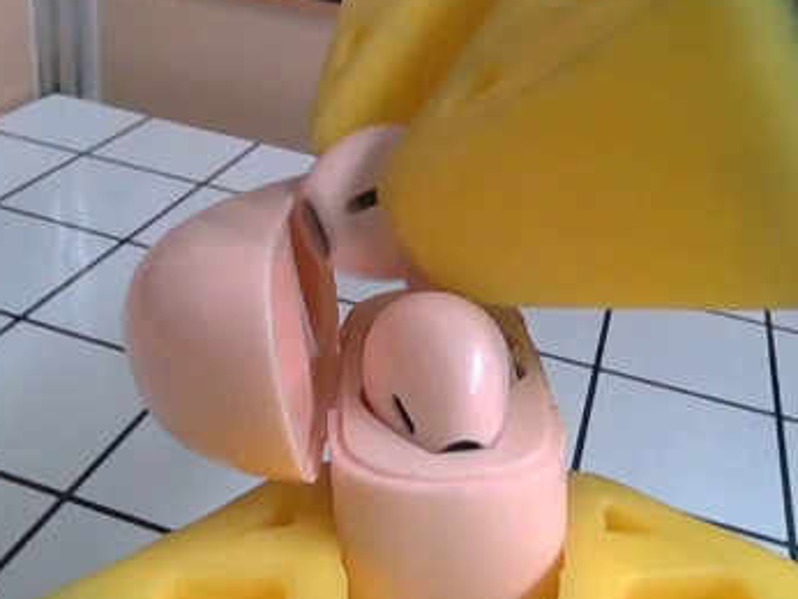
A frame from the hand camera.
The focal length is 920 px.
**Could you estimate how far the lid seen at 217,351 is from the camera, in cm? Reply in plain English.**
The lid seen at 217,351 is at a depth of 7.1 centimetres.

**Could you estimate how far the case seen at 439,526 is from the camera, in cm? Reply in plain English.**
The case seen at 439,526 is at a depth of 7.0 centimetres.

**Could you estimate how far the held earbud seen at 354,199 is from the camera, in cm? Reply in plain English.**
The held earbud seen at 354,199 is at a depth of 8.5 centimetres.

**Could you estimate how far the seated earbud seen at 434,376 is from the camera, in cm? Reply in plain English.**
The seated earbud seen at 434,376 is at a depth of 7.3 centimetres.

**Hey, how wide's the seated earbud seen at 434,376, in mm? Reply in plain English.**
The seated earbud seen at 434,376 is approximately 13 millimetres in width.

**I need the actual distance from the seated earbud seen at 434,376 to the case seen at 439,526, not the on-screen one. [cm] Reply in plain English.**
The direct distance between the seated earbud seen at 434,376 and the case seen at 439,526 works out to 1.1 centimetres.

